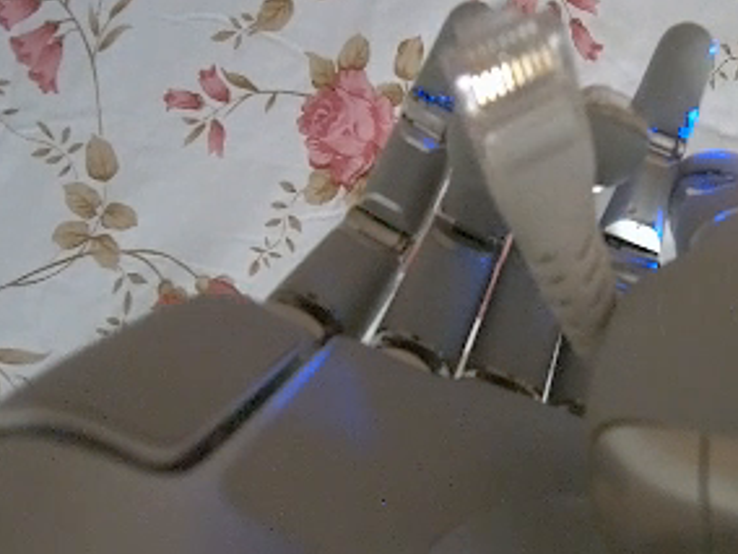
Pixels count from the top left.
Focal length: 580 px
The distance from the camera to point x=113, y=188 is 378 mm.
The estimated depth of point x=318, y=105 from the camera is 348 mm.
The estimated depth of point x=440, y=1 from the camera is 330 mm.
